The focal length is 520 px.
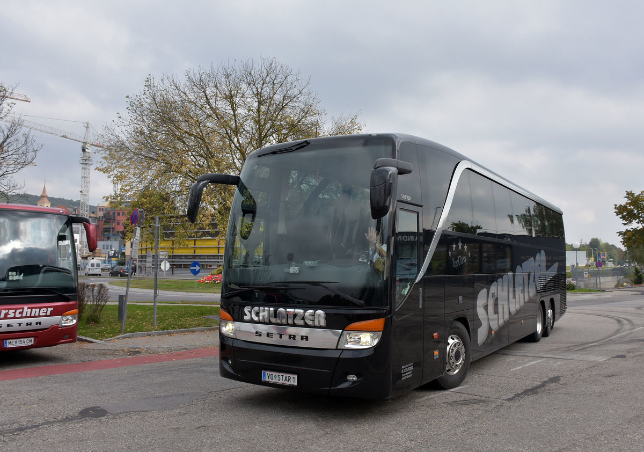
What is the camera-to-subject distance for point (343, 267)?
558 centimetres

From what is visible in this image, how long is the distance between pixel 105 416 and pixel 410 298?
369 centimetres

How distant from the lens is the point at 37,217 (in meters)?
9.71

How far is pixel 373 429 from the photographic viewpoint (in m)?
5.35

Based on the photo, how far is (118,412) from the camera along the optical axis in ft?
19.8

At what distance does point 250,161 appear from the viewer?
6.88m

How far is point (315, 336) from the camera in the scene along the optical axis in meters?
5.54

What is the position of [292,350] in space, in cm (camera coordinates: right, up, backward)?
(-32, -135, -566)

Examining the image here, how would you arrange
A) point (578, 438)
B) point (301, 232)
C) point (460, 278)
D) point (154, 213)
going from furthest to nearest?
1. point (154, 213)
2. point (460, 278)
3. point (301, 232)
4. point (578, 438)

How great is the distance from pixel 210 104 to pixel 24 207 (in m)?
11.7

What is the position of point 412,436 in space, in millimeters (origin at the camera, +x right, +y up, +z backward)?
(887, -2050, -5074)

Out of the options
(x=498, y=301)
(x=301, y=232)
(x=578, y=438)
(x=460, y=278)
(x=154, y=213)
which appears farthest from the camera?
(x=154, y=213)

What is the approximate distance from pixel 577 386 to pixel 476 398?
1.68 m

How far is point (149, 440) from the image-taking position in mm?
4941

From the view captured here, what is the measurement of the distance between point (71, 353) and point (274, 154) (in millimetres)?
7213

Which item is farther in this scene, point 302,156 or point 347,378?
point 302,156

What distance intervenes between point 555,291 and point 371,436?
33.1ft

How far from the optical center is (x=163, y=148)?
19.1m

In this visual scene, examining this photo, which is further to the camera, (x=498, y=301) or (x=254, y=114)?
(x=254, y=114)

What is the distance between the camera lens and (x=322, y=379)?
5504 millimetres

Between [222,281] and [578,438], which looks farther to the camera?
[222,281]

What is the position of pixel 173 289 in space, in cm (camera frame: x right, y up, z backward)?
(-1066, -455, -3722)

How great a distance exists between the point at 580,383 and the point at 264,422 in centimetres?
471
